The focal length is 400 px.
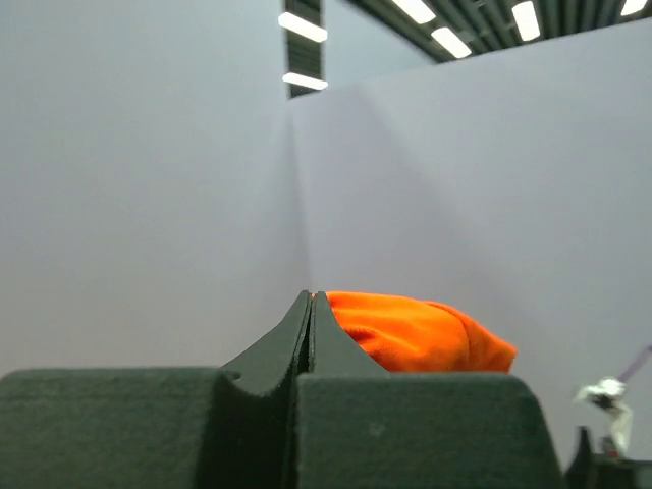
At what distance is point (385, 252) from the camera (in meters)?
0.921

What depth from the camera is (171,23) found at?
67.8 cm

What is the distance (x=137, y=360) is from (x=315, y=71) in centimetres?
80.2

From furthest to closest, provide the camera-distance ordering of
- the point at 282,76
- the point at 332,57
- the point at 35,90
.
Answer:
the point at 332,57
the point at 282,76
the point at 35,90

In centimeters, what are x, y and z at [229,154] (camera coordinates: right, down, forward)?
(-19.8, -19.1, 79.2)

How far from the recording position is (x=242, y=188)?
0.822m

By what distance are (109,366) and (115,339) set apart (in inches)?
1.50

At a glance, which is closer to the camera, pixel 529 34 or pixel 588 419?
pixel 588 419

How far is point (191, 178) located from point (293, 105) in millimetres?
408

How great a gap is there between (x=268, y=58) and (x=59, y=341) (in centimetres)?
71.5

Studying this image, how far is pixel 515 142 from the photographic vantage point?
30.05 inches

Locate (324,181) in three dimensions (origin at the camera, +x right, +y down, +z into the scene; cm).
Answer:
(-1.1, -16.8, 98.2)

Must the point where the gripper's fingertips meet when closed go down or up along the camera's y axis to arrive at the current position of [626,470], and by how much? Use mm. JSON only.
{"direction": "down", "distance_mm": 223}

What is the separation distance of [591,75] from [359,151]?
0.463 meters

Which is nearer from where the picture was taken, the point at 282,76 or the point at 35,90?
the point at 35,90

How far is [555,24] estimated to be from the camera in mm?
2650

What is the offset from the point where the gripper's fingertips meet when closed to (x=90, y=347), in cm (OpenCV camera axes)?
(-32.9, 12.1, 40.4)

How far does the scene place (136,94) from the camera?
0.617m

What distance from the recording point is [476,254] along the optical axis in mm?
818

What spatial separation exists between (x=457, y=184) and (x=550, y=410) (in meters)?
0.476

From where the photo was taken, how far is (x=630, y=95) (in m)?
0.666

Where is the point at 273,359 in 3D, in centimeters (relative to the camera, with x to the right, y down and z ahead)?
(-1.2, 2.3, 8.4)

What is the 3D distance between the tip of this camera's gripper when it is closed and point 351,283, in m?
0.826

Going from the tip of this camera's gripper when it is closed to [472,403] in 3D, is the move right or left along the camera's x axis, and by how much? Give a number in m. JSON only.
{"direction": "right", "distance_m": 0.017}

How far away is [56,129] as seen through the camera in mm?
521

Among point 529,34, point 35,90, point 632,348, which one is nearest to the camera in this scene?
point 35,90

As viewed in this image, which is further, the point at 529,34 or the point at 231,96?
the point at 529,34
